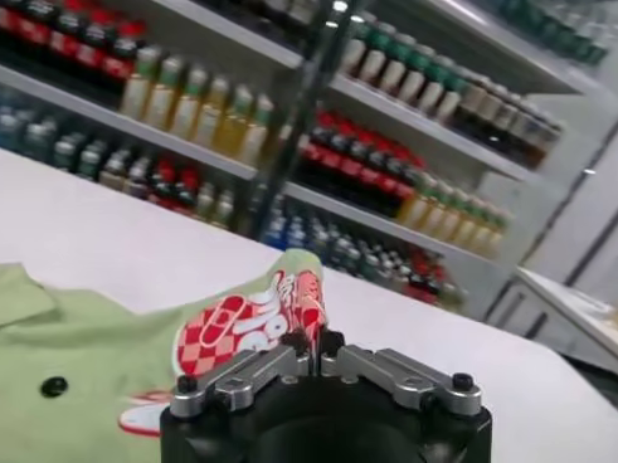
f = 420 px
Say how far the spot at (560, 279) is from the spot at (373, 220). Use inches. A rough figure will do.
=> I get 71 in.
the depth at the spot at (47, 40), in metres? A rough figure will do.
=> 1.07 m.
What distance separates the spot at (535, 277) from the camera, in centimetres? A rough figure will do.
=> Roughly 142 cm from the viewpoint.
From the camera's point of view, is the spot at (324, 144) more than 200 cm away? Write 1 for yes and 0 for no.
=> 0
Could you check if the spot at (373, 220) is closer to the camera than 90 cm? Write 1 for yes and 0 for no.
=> 0
